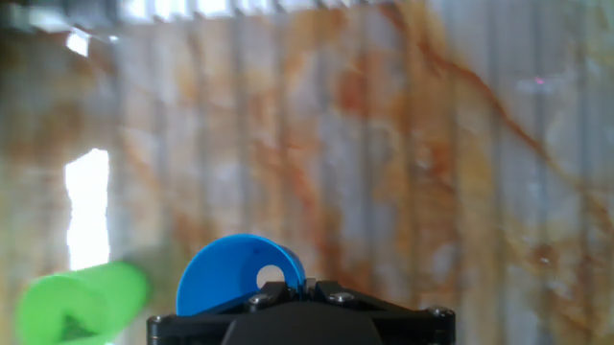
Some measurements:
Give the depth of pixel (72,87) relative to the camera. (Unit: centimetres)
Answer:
41.8 centimetres
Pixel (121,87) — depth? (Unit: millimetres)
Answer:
416 millimetres
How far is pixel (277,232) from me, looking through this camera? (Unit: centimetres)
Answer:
41.4 centimetres
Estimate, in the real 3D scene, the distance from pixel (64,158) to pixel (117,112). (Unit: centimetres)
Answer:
6.9 centimetres
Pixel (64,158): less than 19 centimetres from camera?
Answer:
no
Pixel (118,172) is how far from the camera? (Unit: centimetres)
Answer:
41.9 centimetres
